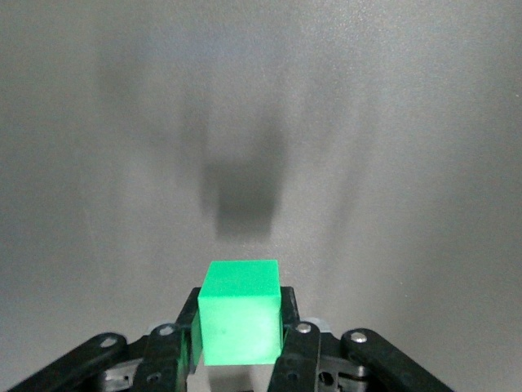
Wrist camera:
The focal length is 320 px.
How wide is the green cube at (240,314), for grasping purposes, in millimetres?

36 millimetres.

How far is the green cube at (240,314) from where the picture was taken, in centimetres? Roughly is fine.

14 centimetres.

